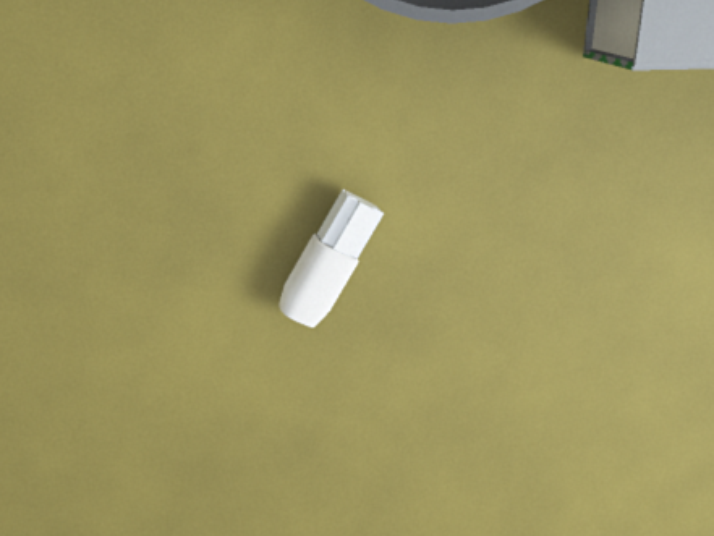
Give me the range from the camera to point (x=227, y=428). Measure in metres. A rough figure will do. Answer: 0.25
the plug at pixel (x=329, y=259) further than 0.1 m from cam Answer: Yes
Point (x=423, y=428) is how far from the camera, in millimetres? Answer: 267
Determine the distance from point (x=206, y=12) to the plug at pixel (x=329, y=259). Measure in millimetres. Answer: 72
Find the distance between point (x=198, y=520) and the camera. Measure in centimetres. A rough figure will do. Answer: 26
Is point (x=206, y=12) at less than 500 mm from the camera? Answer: Yes
